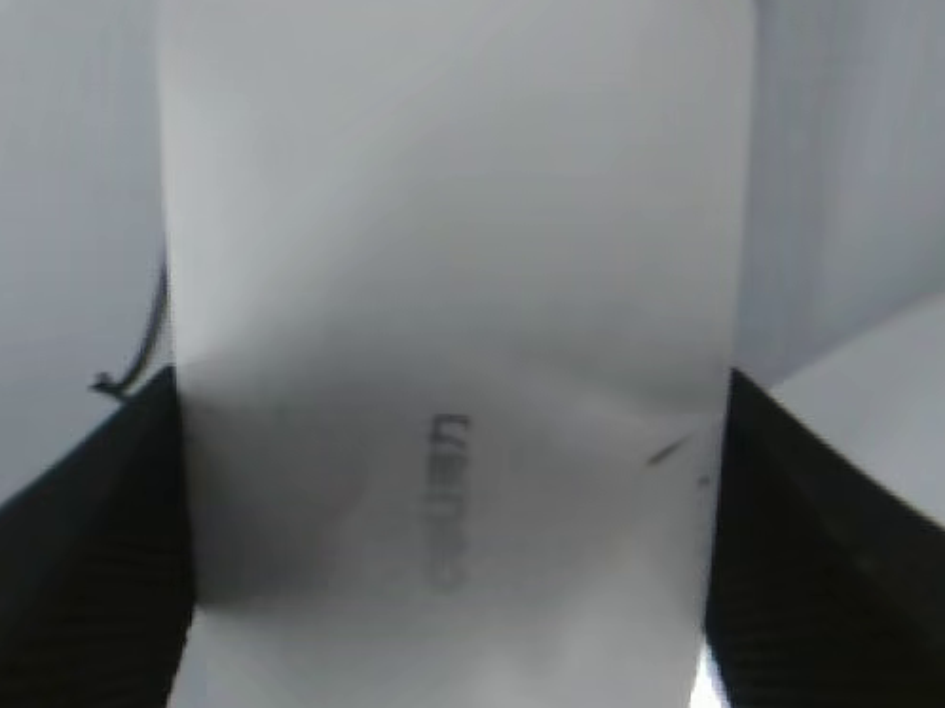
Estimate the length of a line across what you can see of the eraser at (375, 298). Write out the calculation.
Physical size ~ 6.4 cm
Edge pixels: (171, 298), (737, 298)
Size in pixels = 737 - 171 = 566 px
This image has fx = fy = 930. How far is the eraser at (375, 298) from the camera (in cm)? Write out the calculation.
Distance from the camera = focal length * physical size / size in pixels = 930 * 6.4 / 566 = 10.5 cm
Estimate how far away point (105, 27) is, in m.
0.141
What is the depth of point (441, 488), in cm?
10.8
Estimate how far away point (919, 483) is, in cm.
14.7
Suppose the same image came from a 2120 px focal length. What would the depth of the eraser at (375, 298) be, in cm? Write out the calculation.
Distance from the camera = focal length * physical size / size in pixels = 2120 * 6.4 / 566 = 24.0 cm
